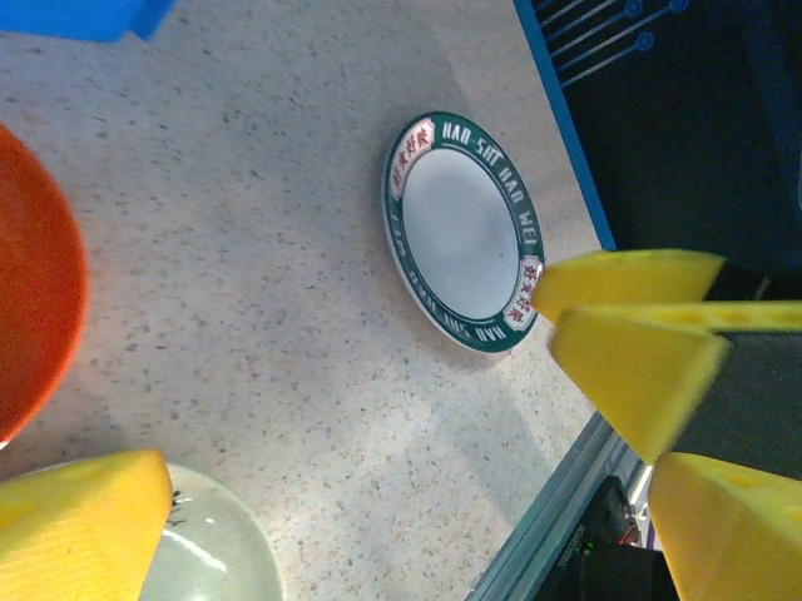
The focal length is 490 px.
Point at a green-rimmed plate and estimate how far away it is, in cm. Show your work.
Pixel: (461, 232)
Endpoints: (424, 114), (503, 352)
Apparent size = √((503 - 424)² + (352 - 114)²) = 251 px
Physical size ≈ 17.9 cm
Depth = focal length × physical size / apparent size = 490 × 17.9 / 251 = 34.9 cm
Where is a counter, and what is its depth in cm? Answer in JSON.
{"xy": [251, 288], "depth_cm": 24.8}
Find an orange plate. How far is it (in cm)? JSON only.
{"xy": [31, 288], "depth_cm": 17.8}
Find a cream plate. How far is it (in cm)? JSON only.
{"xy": [219, 545], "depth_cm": 21.2}
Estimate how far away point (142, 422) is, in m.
0.202
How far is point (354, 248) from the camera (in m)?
0.300
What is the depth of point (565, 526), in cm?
39.4
